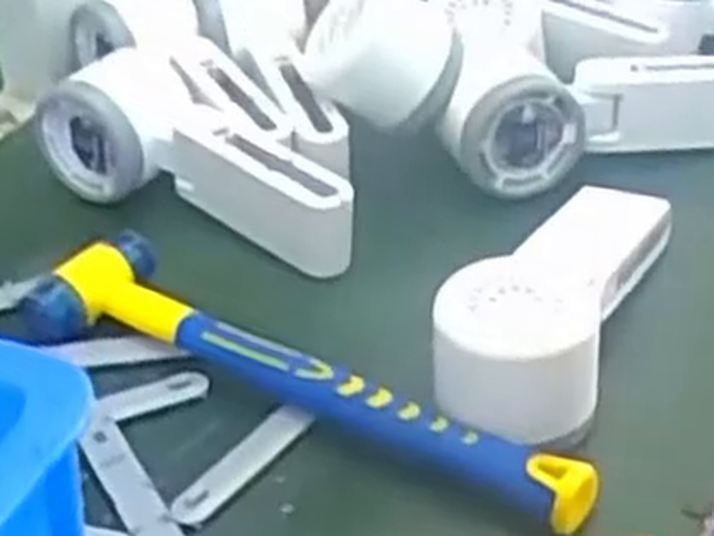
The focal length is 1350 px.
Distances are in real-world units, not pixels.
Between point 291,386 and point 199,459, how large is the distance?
0.151 feet

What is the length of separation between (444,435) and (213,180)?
19.4 centimetres

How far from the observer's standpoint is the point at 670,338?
2.096ft

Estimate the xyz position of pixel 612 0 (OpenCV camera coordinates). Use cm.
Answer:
(13.1, -13.7, 70.3)

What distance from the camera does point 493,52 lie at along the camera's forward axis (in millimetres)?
652

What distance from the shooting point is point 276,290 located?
58.3 centimetres

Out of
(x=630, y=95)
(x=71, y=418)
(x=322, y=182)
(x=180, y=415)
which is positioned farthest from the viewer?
(x=630, y=95)

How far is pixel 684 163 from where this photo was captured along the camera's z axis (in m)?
0.649

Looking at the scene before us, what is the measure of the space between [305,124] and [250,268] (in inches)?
2.96

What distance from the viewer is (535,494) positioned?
44.7 cm

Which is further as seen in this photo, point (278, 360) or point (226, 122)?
point (226, 122)

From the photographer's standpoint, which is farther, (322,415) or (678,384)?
(678,384)

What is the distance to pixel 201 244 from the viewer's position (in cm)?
60.2

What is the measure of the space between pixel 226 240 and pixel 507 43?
0.553ft

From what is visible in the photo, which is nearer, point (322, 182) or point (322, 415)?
point (322, 415)

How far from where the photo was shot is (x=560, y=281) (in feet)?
1.623

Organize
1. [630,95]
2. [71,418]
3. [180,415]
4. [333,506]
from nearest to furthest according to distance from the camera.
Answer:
[71,418]
[333,506]
[180,415]
[630,95]

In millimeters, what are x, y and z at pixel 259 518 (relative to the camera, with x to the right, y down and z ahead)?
(-34, 86, 464)

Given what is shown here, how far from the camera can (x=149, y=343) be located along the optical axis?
0.540m

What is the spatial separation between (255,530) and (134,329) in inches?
4.77

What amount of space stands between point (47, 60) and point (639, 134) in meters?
0.307

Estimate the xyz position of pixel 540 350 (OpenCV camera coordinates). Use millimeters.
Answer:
(62, 28, 457)

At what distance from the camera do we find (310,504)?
1.530ft
